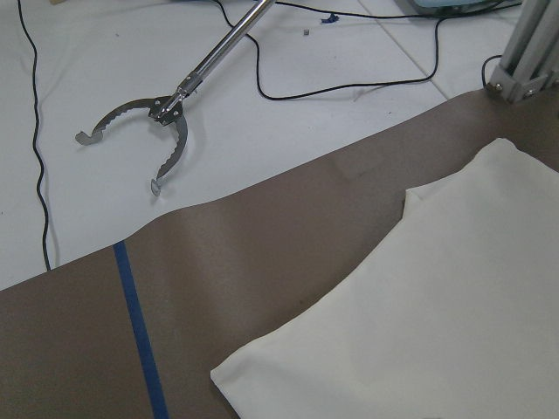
Q: What's the range from the camera to the spot at x=214, y=150 in centimetres?
A: approximately 52.2 cm
Q: Need the closer of the spot at x=378, y=57 and the spot at x=224, y=376 to the camera.
A: the spot at x=224, y=376
Q: Please report the distance between the lens and the spot at x=24, y=317. [centimetres]
A: approximately 32.4 cm
Q: Give the 3D distance separating the spot at x=531, y=50 and the spot at x=224, y=376. [centimetres]
A: approximately 34.7 cm
Q: The spot at x=531, y=50 is how far from the camera in centimetres?
A: approximately 32.5 cm
Q: Along the viewing direction, how far away is the spot at x=95, y=375 in centimetres?
A: approximately 29.6 cm
Q: How far into the scene is the spot at x=79, y=132, counting from the camera in centimetres?
A: approximately 53.3 cm
Q: How far off is the spot at x=214, y=150 from the spot at x=79, y=132 in centimetres?
A: approximately 18.1 cm
